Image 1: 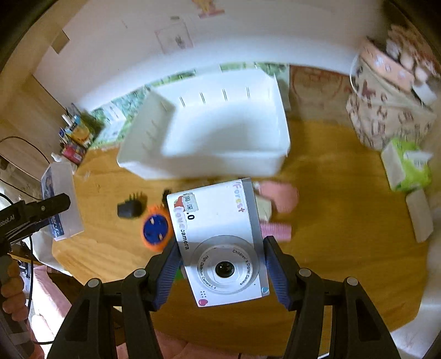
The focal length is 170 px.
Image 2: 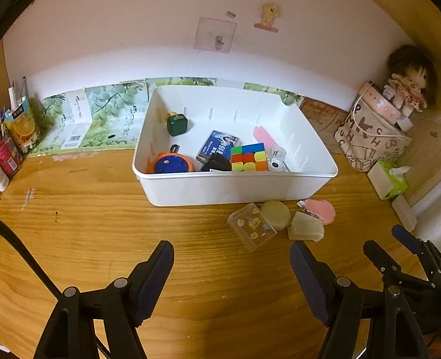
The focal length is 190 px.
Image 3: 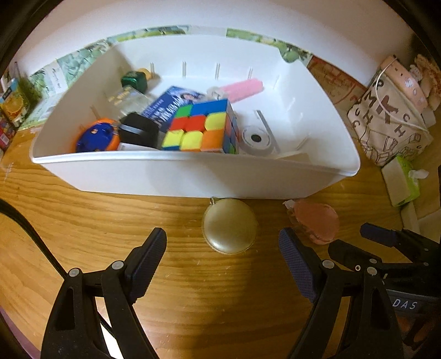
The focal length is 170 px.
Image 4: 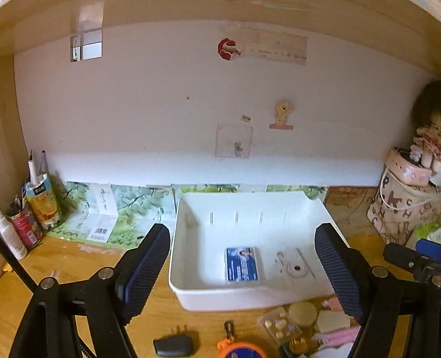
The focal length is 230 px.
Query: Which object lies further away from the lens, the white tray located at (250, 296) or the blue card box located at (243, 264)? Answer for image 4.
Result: blue card box
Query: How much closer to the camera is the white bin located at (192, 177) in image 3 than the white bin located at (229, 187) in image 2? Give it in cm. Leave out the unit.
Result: 13.8
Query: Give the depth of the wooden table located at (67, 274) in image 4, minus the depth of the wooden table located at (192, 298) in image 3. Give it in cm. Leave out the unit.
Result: 22.9
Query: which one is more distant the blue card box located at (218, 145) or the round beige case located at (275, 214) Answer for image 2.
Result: blue card box
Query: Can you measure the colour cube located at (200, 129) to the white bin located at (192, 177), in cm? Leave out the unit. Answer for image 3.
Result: 4.2
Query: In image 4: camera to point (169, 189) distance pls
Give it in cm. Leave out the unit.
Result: 48.8
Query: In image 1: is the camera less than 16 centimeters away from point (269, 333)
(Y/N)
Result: N
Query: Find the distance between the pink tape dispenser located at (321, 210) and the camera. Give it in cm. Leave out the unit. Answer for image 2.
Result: 30.8
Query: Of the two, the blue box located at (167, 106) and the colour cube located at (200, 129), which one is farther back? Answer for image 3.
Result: blue box
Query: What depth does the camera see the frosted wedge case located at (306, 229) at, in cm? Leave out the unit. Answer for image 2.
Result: 26.7
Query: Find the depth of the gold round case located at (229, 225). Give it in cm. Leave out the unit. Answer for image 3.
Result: 15.0
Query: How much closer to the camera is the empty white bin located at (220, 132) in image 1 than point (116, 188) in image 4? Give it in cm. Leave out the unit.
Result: 10.4
